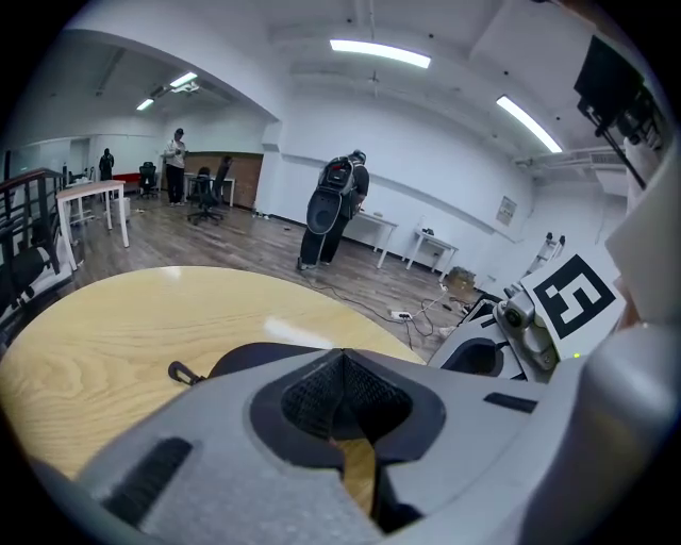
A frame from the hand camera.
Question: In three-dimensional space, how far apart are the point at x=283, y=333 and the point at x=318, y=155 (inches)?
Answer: The distance is about 144 in.

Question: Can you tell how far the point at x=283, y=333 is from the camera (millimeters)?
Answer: The camera is 182 mm from the point at x=283, y=333.

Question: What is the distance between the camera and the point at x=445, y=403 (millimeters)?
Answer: Looks like 45 mm.

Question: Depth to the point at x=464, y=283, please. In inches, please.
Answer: 115 in or so.

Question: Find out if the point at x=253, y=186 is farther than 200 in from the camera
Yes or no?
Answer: No

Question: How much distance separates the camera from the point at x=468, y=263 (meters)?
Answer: Somewhere near 3.19 m.

